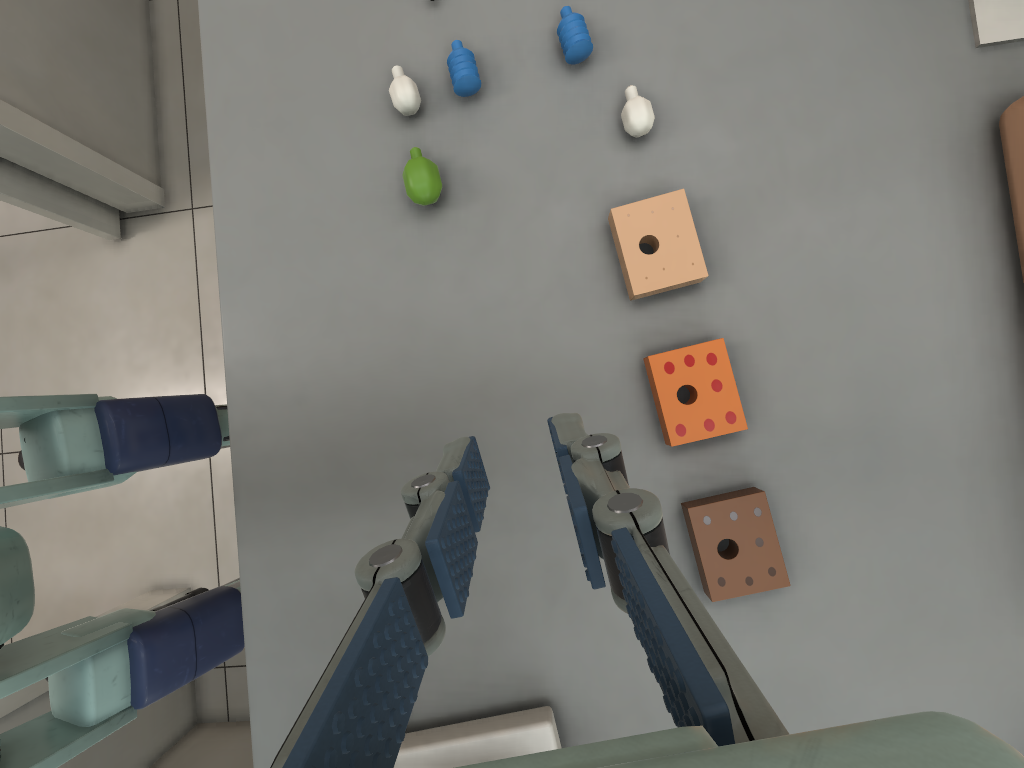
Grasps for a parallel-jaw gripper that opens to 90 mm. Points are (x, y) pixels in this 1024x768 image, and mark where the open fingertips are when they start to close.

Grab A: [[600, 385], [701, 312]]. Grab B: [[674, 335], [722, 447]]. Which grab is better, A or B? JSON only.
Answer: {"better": "B", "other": "slips"}

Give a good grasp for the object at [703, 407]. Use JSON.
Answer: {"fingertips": [[635, 405], [747, 379]]}

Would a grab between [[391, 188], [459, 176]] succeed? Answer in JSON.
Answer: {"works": true}

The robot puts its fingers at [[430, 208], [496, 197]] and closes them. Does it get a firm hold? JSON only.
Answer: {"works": false, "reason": "finger_hits_object"}

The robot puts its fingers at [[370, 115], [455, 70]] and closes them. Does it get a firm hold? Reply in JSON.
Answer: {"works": false, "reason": "blocked"}

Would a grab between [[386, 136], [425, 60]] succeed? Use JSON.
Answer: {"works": true}

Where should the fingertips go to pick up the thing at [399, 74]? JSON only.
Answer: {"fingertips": [[379, 99], [437, 95]]}

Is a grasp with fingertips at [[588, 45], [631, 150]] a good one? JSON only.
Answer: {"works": false, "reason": "slips"}

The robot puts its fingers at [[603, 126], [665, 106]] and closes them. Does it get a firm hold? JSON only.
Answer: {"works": true}

